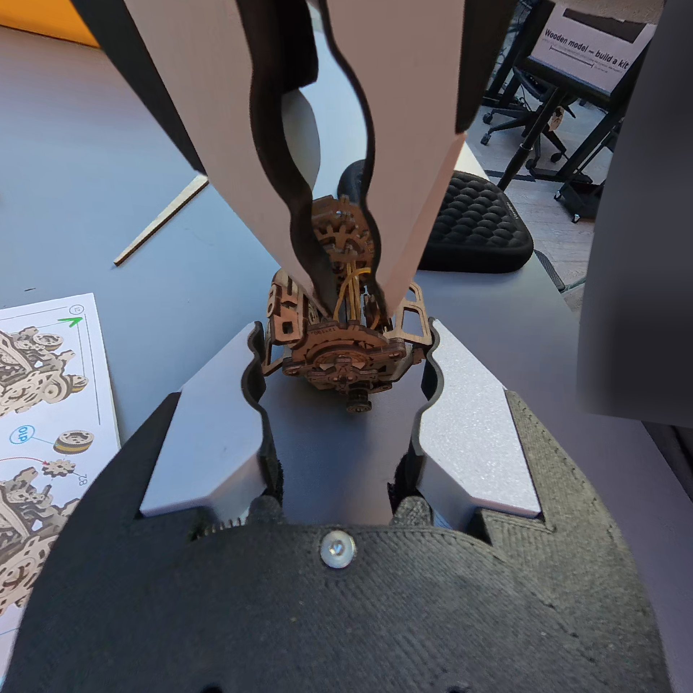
range offset pixel <646, 584> behind pixel <39, 441>:
3cm.
pixel <278, 20> depth (from camera):
7cm.
measured depth of pixel <336, 507>:
14cm.
distance from camera to pixel <107, 345>:
15cm.
